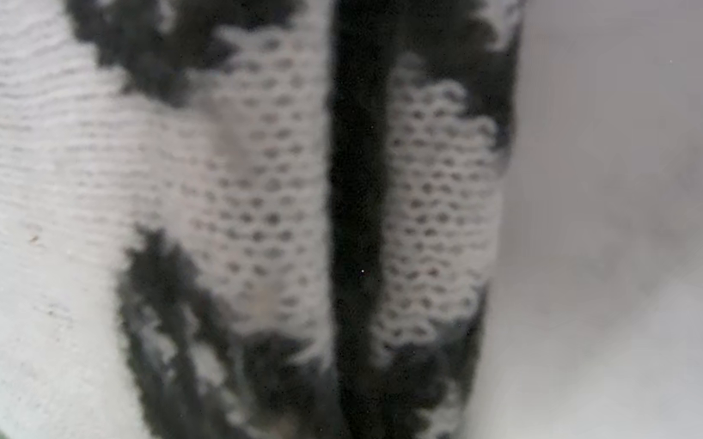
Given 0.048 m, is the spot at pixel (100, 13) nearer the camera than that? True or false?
false

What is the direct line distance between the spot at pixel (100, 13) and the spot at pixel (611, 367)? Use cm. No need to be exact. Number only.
10

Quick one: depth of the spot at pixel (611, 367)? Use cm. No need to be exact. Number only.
10

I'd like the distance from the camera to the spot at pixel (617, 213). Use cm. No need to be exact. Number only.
10

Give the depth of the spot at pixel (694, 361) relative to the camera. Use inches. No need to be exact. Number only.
4

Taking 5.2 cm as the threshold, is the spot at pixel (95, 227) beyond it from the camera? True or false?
true

